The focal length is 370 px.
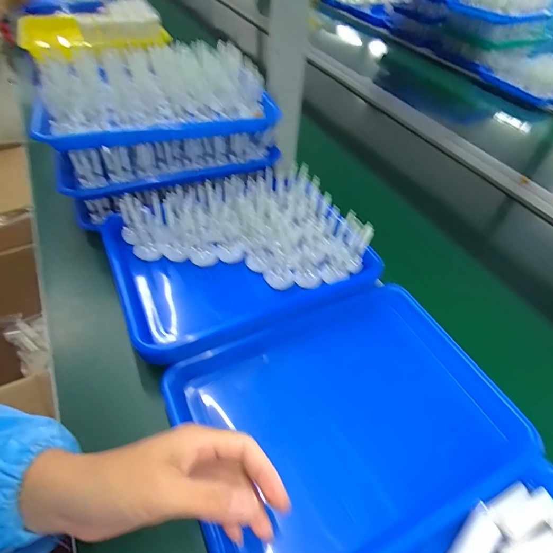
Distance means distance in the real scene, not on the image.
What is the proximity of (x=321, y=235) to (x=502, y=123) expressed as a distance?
38.11 inches

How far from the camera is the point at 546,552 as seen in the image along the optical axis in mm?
319

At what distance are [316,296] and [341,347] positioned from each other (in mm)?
69

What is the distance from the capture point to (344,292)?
0.468 m

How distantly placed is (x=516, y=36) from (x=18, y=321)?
1.609 m

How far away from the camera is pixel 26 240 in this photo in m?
0.795

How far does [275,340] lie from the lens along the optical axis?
446mm

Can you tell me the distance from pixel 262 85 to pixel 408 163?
90.8 cm

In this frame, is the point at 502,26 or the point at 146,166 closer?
the point at 146,166

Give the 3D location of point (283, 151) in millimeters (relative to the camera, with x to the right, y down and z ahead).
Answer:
(11, -210, 624)

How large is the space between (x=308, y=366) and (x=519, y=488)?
9.28 inches

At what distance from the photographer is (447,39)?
4.025ft

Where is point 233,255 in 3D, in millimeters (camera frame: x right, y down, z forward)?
(-60, -30, 521)

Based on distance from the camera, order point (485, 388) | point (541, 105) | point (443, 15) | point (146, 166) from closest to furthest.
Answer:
point (485, 388) < point (146, 166) < point (541, 105) < point (443, 15)

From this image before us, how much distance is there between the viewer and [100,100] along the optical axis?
55.8cm

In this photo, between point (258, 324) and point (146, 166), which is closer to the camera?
point (258, 324)

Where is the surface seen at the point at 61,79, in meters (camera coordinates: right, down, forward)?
(-0.312, -0.285, 0.537)

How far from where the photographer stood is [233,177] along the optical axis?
55.3 cm

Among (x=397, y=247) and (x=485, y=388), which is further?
(x=397, y=247)

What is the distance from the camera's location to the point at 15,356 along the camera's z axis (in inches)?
37.57

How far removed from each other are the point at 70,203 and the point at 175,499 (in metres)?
0.513

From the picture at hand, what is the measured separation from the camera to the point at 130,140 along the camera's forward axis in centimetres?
49.5

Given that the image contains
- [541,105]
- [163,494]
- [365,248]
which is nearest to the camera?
[163,494]
